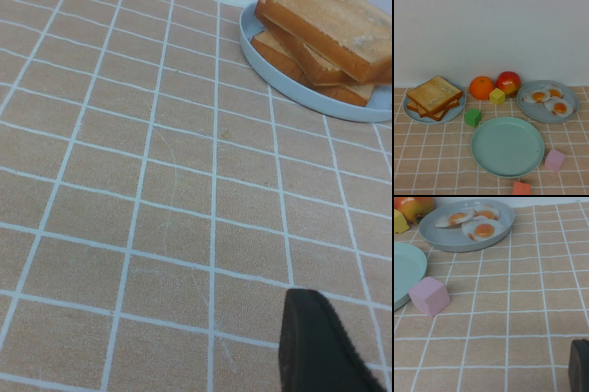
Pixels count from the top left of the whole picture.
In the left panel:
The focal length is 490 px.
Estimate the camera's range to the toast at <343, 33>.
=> 16.9 in
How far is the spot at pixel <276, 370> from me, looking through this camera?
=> 9.6 in
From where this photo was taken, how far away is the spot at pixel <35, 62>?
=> 14.0 in
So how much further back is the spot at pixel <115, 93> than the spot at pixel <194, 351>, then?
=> 4.9 in
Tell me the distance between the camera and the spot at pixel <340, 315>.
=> 11.0 in
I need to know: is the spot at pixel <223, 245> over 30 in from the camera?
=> no
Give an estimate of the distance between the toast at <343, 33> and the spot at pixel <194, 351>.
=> 12.3 in
